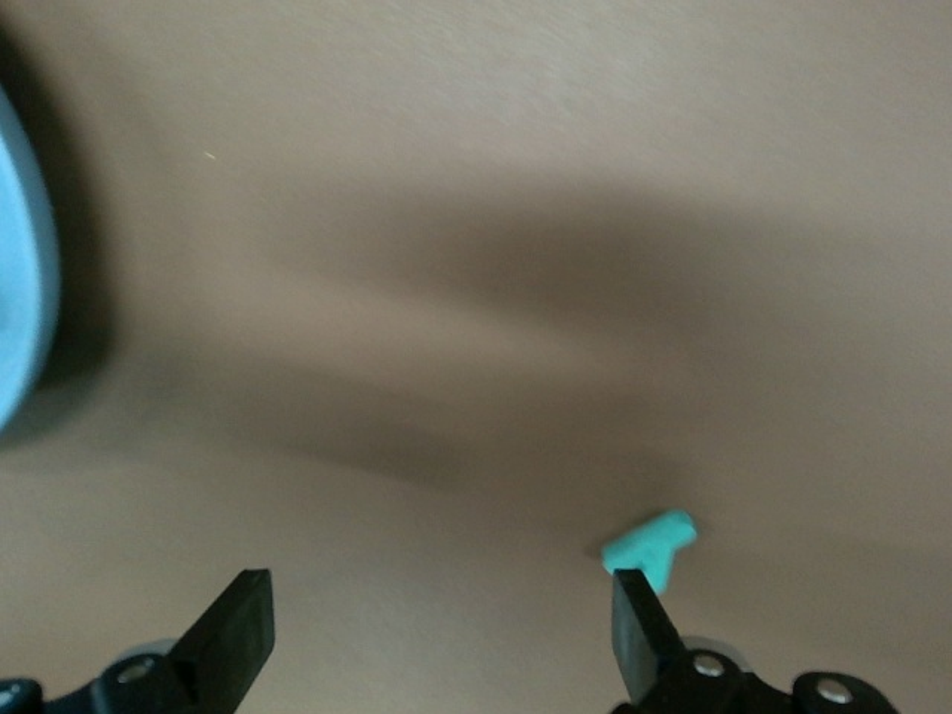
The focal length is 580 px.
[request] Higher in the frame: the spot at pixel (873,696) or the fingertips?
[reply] the fingertips
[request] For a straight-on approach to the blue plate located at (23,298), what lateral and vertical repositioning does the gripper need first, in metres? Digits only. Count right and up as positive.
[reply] -0.141, 0.081
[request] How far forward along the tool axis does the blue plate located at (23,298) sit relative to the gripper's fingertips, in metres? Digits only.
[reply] 0.031
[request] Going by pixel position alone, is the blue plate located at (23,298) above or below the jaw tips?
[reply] above
